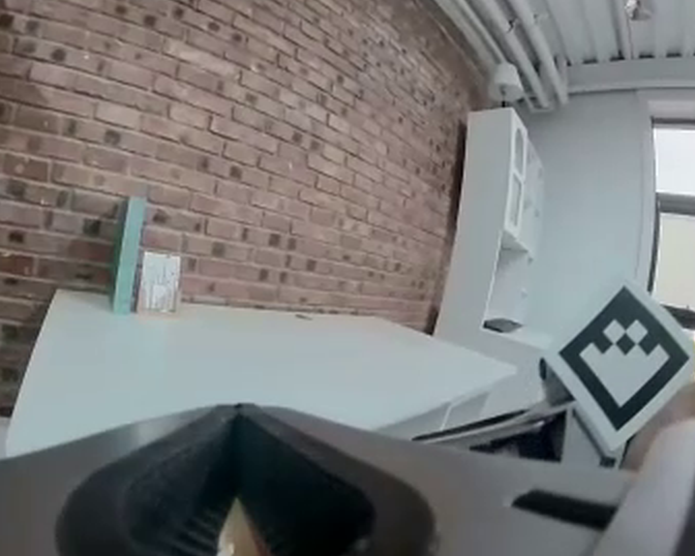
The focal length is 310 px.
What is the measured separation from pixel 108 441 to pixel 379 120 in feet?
4.534

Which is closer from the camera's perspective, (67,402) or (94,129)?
(67,402)

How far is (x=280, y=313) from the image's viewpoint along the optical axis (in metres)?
0.983

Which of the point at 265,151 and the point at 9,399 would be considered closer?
the point at 9,399

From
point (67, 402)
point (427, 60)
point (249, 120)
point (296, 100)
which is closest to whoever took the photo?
point (67, 402)

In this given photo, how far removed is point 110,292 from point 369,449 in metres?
0.701

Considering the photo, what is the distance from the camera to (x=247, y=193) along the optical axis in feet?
2.812

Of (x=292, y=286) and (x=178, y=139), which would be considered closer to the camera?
(x=178, y=139)

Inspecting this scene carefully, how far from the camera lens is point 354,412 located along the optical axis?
452mm

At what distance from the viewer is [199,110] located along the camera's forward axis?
697mm

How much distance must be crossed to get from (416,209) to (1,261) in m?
1.591

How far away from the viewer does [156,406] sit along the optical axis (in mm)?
290

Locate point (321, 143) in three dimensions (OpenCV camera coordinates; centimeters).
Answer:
(-6.9, -46.1, 103.5)

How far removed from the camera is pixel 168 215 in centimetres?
69.3

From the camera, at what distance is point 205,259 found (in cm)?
79.8

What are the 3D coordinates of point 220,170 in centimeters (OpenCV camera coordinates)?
(-33.6, -30.2, 78.0)

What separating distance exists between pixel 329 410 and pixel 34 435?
0.359m

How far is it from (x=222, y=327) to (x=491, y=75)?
2.583 m

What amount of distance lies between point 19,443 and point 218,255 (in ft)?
2.370

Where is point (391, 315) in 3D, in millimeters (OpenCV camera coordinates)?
(211, 174, 1541)

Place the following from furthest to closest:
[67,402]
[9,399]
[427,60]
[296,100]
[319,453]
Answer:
[427,60] > [296,100] > [9,399] > [67,402] > [319,453]

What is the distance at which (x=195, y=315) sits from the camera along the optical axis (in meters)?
0.689

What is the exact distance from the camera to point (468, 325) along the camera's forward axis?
5.526 feet
